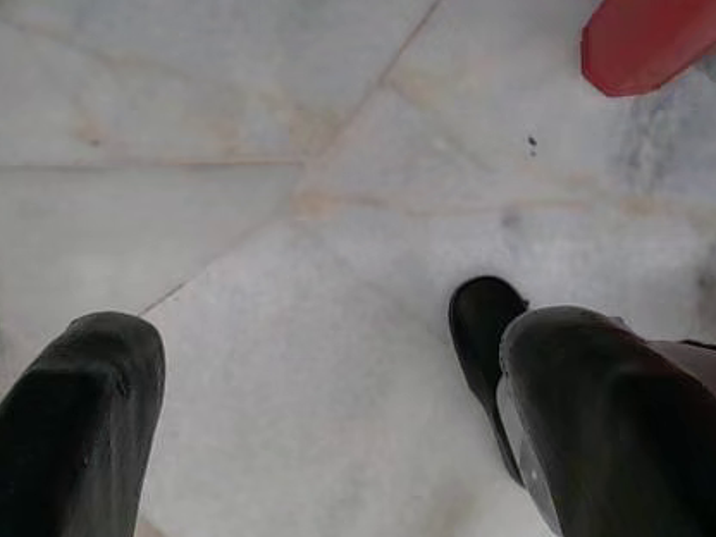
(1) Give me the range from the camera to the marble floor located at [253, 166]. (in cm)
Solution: That's 64.8 cm.
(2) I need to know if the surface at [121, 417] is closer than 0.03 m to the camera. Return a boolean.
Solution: False
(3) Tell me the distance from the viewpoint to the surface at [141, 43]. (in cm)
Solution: I'd say 65.5 cm.
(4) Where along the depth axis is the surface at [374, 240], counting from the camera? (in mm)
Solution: Roughly 641 mm.
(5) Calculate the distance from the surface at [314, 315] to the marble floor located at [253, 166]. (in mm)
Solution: Straight line: 149 mm.
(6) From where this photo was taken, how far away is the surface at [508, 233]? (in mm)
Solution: It's about 636 mm away.
